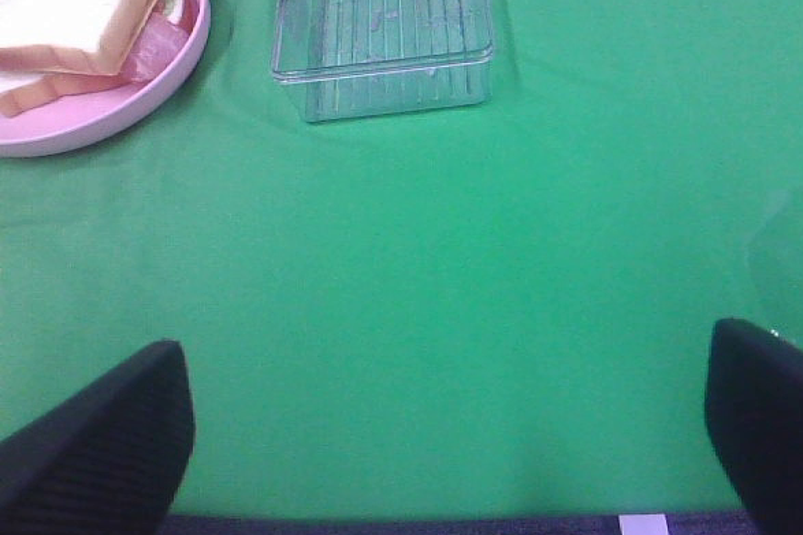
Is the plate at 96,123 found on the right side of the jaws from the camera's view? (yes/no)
no
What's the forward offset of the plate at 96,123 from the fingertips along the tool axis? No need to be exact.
approx. 12 inches
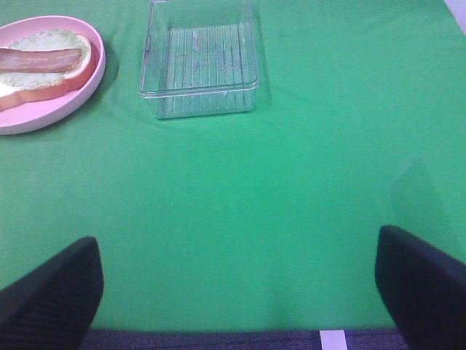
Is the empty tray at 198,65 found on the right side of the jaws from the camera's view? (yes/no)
no
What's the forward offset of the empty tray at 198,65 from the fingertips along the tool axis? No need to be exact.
approx. 16 inches
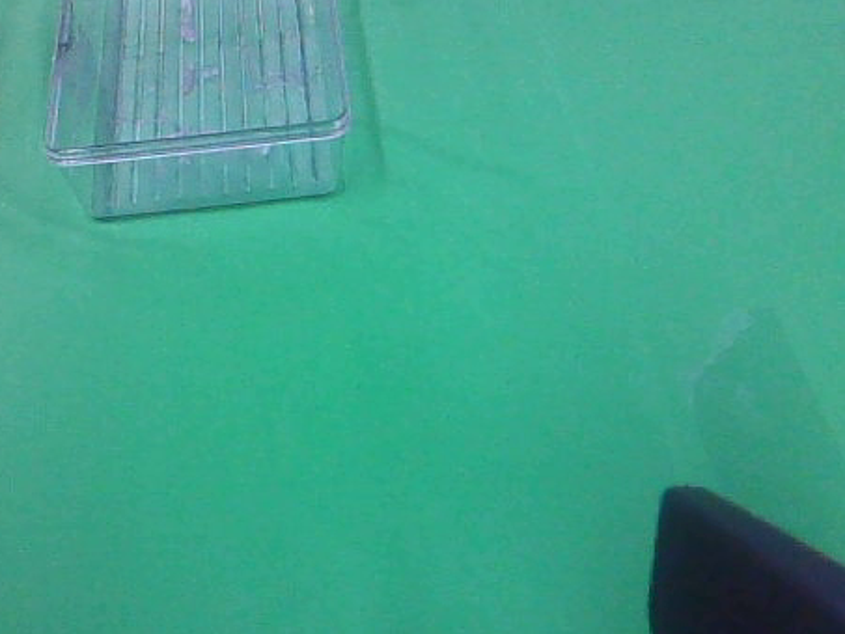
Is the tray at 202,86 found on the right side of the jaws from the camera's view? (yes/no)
no
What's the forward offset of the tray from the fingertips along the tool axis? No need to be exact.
approx. 15 inches
